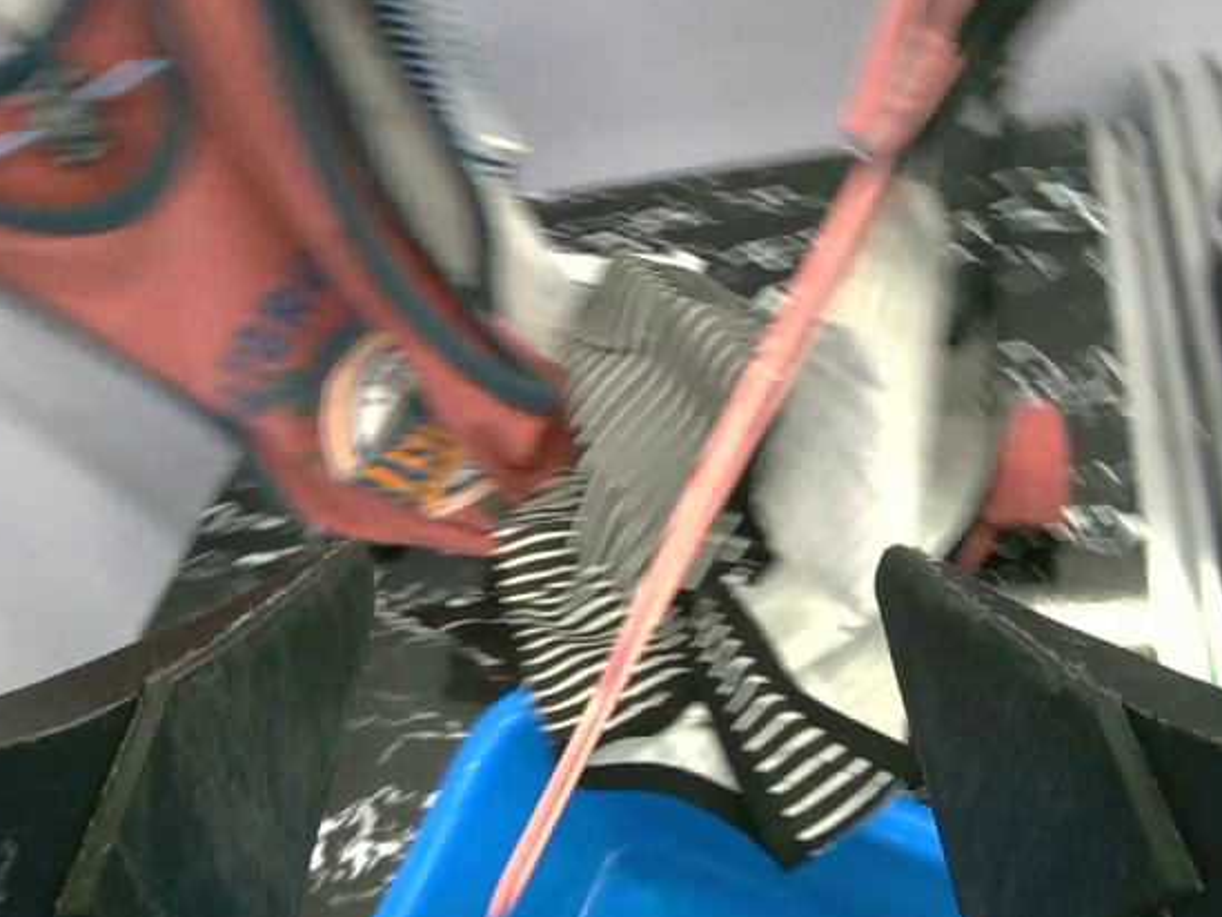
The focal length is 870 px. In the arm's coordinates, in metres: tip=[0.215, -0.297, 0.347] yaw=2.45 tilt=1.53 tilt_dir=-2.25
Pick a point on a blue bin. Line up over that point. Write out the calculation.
Blue bin: at (648, 891)
Spot straight below the gripper: (867, 911)
Offset right in the picture ≈ -0.111 m
Offset up in the picture ≈ 0.021 m
Picture right, in the arm's axes = (cos(yaw), sin(yaw)) = (cos(2.45), sin(2.45)) = (-0.770, 0.638)
Picture up, in the arm's axes = (-sin(yaw), cos(yaw)) = (-0.638, -0.770)
Move = offset right * picture right + offset up * picture up = -0.111 * (-0.770, 0.638) + 0.021 * (-0.638, -0.770) = (0.072, -0.087) m
Goal = tip + move = (0.215, -0.297) + (0.072, -0.087) = (0.287, -0.384) m
Length of the move = sqrt(0.072^2 + (-0.087)^2) = 0.113 m
Lined up to begin with (within 0.02 m)? 0.113 >= 0.02, so no
